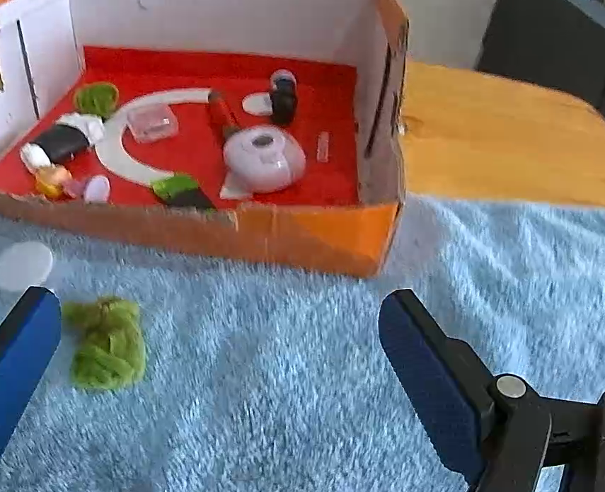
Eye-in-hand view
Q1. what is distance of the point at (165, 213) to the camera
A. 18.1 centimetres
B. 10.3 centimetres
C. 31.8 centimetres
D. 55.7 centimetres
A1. A.

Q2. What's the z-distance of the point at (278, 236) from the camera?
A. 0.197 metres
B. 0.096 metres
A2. A.

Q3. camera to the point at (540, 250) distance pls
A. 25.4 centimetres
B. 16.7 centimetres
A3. A.

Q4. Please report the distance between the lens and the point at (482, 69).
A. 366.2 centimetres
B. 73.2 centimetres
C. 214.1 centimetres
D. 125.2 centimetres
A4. D.

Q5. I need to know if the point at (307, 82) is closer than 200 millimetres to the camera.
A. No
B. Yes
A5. A.

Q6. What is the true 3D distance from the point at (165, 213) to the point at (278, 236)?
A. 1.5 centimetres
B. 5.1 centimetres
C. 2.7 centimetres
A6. B.

